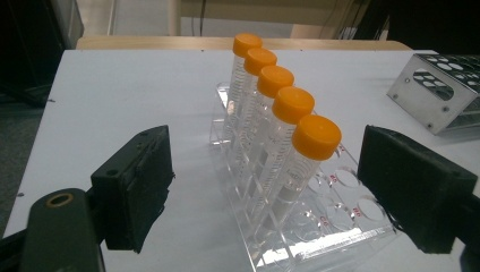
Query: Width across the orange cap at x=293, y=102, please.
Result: Probably around 1.9 cm.
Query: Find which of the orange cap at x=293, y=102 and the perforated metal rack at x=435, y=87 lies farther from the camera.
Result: The perforated metal rack is further away.
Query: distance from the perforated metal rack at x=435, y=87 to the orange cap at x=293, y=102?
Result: About 33.4 cm, straight-line.
